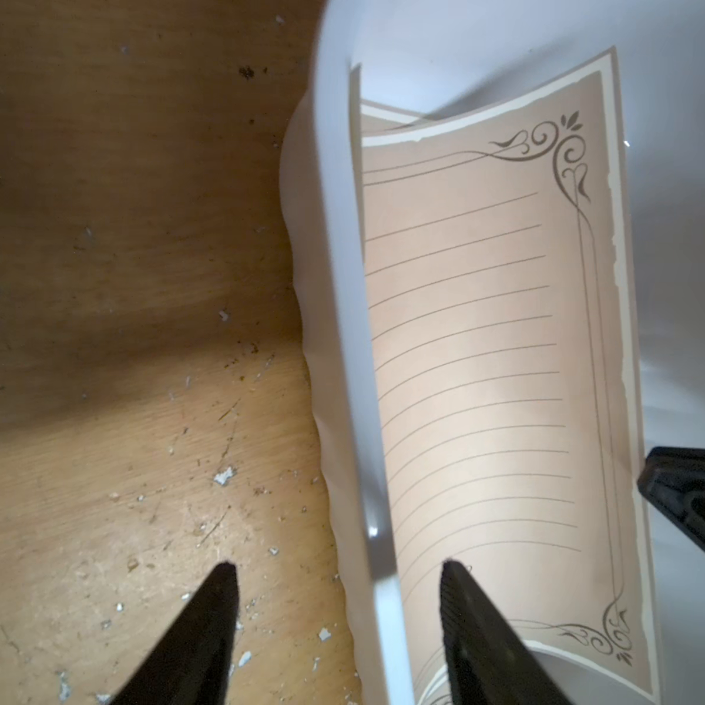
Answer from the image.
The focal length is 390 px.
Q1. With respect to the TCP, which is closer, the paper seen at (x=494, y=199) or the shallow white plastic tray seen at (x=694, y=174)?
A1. paper

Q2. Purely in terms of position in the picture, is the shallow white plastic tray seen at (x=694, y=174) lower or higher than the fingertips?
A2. higher

